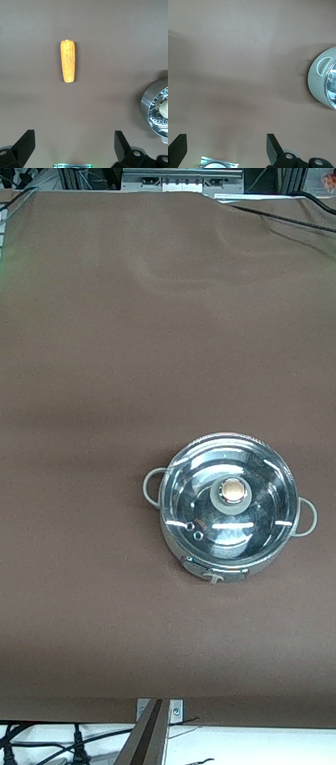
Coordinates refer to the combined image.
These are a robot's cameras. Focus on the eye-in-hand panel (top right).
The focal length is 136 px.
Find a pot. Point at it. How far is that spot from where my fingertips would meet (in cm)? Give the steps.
Where the fingertips would meet: at (227, 136), depth ≈ 16.4 cm
Pot: at (321, 84), depth ≈ 47.7 cm
Ahead = object depth - fingertip depth = 47.7 - 16.4 = 31.3 cm
Right of the fingertips ≈ 31.6 cm
Down from the fingertips ≈ -6.6 cm
Distance = √(ahead² + right² + down²) = √(31.3² + 31.6² + (-6.6)²) = 45.0 cm
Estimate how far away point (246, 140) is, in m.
0.664
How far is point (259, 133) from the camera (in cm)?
65.4
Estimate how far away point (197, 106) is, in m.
0.629
